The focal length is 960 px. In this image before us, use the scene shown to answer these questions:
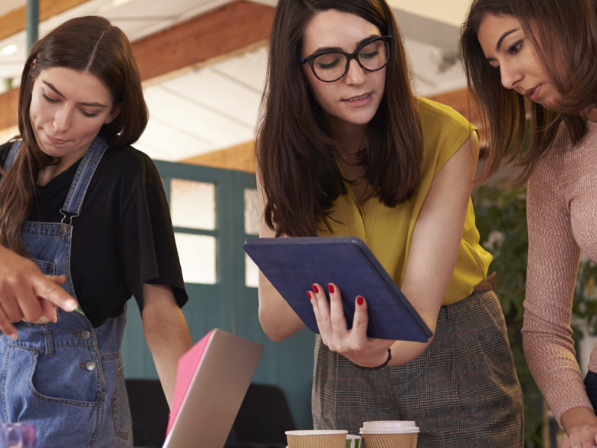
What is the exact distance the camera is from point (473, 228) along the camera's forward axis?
186 centimetres

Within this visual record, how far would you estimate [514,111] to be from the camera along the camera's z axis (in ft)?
5.95

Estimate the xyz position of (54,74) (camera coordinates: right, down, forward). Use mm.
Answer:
(-479, -295, 1833)

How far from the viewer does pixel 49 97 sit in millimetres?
1834

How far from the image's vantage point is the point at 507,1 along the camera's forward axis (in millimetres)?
1683

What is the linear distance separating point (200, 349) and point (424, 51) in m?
5.87

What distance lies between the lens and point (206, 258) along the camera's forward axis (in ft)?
17.2

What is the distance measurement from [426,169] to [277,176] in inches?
10.4

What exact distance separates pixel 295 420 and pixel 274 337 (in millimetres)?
3812

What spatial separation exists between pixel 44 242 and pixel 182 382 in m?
0.81

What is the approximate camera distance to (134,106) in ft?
6.38

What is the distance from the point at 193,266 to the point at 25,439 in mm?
4301

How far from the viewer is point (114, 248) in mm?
1858

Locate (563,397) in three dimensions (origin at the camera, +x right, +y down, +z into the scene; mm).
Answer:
(427, 282, 1654)

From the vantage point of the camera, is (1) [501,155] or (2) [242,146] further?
(2) [242,146]

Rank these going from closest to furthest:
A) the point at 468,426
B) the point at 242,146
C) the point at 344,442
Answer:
the point at 344,442
the point at 468,426
the point at 242,146

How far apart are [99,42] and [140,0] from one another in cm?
427

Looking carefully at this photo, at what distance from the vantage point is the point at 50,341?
1734 millimetres

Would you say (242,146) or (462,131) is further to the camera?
(242,146)

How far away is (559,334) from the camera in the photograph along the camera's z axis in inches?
68.7

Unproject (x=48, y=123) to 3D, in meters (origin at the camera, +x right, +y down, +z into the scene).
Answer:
(-0.49, -0.20, 1.82)

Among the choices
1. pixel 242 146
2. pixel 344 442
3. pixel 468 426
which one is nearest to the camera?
pixel 344 442
